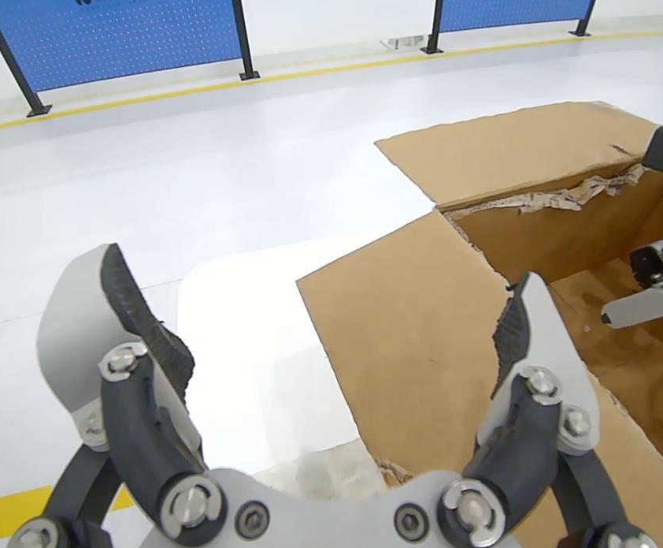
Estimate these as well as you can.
Along the optical axis, the spot at 38,13 is offset behind the spot at 61,456 by 3.5 feet.
The distance between the lens and the spot at 246,363 is 1.3 feet.
Straight-line distance, the spot at 154,20 to the spot at 589,5: 11.2 feet.
As the crow flies, the spot at 116,521 to the spot at 61,456 is 0.9 feet.
The spot at 154,20 has a depth from the camera of 7.2 feet.
